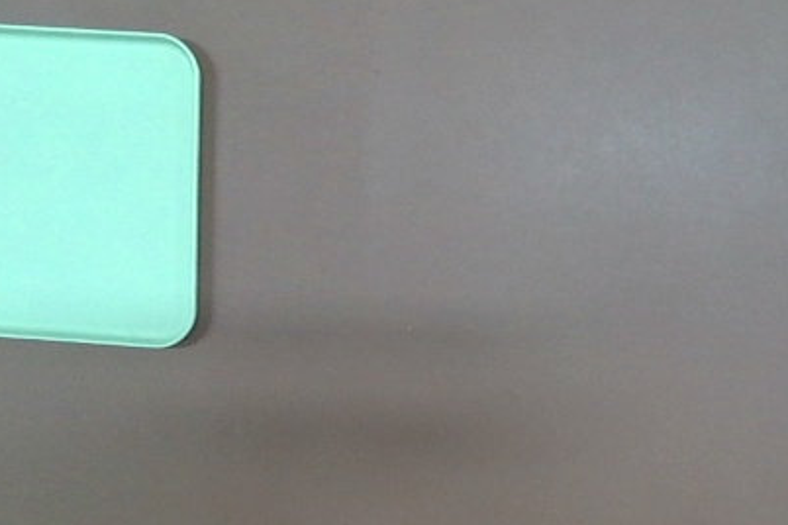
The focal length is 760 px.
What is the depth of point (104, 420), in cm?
67.7
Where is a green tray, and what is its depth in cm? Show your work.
Location: (34, 149)
Edge pixels: (22, 335), (39, 28)
Size in the image = √((39 - 22)² + (335 - 28)²) = 307 px
Physical size ≈ 26.5 cm
Distance = focal length × physical size / size in the image = 760 × 26.5 / 307 = 65.6 cm
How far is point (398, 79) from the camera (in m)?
0.631
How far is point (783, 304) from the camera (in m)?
0.641
